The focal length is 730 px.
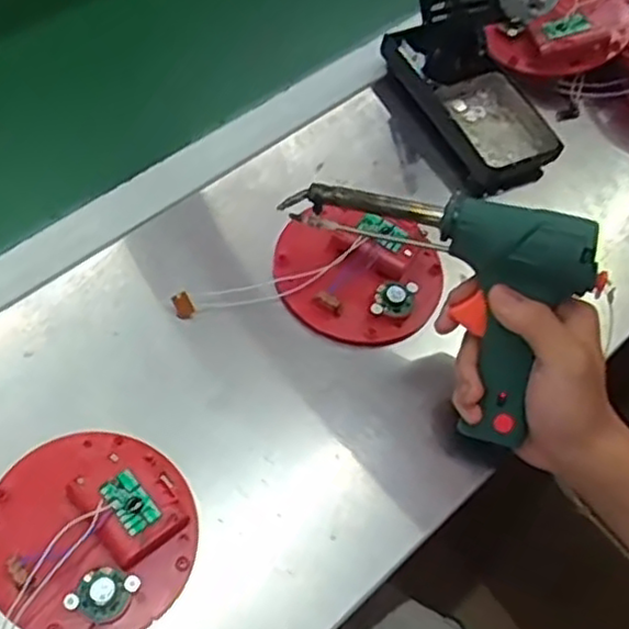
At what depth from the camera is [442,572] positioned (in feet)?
3.836

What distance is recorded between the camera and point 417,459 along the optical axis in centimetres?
48.0

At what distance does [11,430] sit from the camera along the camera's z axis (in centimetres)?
43.6

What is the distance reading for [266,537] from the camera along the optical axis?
16.91 inches

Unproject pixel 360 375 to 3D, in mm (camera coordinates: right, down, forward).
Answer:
(31, 43, 502)

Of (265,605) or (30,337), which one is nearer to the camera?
(265,605)

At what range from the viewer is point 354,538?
0.439 m

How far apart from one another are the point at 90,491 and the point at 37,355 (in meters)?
0.114

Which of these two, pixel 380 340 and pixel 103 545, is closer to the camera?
pixel 103 545

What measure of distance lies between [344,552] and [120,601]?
13.5 cm

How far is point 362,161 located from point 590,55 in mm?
225

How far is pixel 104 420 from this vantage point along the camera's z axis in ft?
1.471

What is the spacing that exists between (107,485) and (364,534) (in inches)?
6.24

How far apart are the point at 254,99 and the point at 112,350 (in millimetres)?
881

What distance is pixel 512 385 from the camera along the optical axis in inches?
17.95

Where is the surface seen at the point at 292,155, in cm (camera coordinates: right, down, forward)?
(-1.9, -12.6, 59.5)

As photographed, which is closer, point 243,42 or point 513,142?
point 513,142

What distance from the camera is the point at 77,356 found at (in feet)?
1.547

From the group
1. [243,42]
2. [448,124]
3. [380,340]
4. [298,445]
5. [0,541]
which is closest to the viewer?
[0,541]

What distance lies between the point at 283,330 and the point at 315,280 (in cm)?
4.7

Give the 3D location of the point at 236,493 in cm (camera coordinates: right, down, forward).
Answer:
(-4.8, 11.0, 43.9)

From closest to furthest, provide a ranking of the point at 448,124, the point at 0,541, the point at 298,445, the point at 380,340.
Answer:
the point at 0,541
the point at 298,445
the point at 380,340
the point at 448,124

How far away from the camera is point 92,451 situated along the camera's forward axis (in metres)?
0.430
